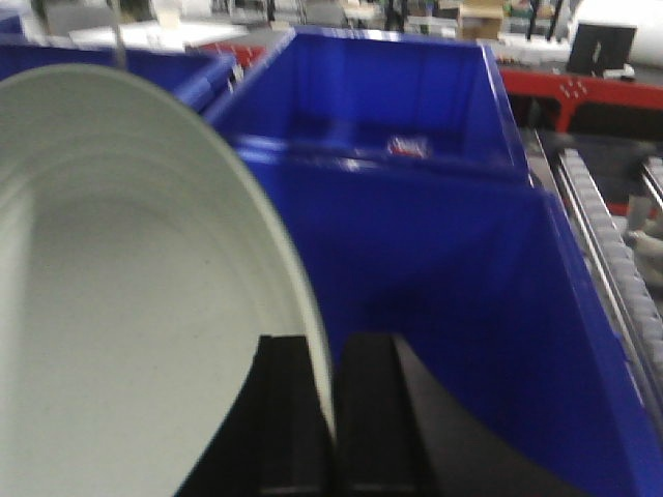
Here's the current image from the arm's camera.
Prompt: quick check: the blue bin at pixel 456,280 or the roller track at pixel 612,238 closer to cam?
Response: blue bin

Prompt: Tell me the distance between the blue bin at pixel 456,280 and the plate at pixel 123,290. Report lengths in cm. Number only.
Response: 43.7

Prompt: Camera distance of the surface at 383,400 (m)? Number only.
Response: 0.094

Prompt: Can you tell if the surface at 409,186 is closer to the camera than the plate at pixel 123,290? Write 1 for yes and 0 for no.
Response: 0

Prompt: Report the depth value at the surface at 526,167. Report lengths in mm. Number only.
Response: 517

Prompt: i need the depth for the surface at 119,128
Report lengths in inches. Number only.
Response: 6.5

